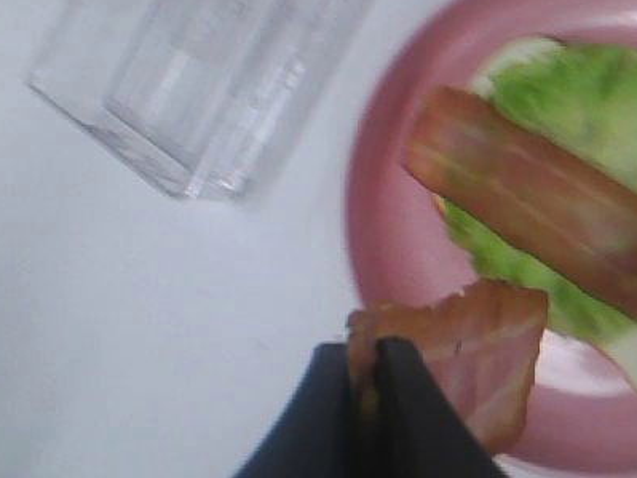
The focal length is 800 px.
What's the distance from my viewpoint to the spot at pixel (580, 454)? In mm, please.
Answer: 304 millimetres
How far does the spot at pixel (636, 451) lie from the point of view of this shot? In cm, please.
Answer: 29.6 centimetres
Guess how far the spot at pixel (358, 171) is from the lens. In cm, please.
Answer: 36.2 centimetres
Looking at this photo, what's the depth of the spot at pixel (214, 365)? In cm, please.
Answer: 42.9 centimetres
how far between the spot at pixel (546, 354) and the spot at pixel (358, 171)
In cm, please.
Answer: 11.4 centimetres
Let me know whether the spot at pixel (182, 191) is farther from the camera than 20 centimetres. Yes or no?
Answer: yes
